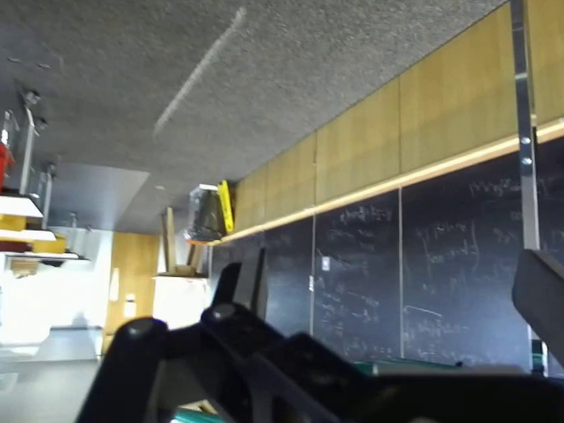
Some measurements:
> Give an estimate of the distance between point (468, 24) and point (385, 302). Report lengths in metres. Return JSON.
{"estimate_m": 1.512}
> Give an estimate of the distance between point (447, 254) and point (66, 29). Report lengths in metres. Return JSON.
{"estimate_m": 2.185}
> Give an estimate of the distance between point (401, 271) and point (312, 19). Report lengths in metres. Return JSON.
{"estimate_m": 1.375}
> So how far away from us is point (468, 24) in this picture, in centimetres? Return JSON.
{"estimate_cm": 219.0}
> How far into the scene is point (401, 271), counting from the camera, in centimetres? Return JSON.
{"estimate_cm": 245.7}
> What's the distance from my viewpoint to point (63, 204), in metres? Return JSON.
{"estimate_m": 6.566}
